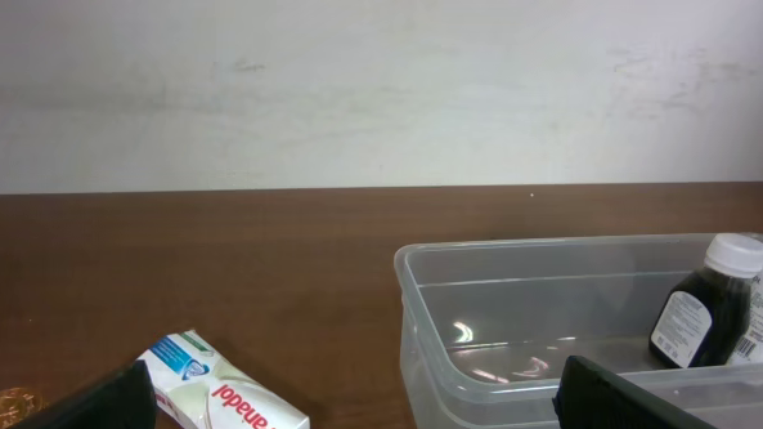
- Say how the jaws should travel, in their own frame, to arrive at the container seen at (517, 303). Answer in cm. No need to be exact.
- In the end effector's own frame, reaching the container seen at (517, 303) takes a move of 12 cm to the right, 12 cm down and 20 cm forward.
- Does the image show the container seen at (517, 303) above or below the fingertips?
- The container seen at (517, 303) appears above the fingertips in the image.
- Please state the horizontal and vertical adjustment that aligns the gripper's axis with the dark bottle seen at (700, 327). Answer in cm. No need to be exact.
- Go 25 cm to the right and 12 cm down.
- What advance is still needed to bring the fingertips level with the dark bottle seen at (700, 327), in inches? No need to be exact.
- 7 in forward.
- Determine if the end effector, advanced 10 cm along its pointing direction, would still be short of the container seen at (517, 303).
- Yes.
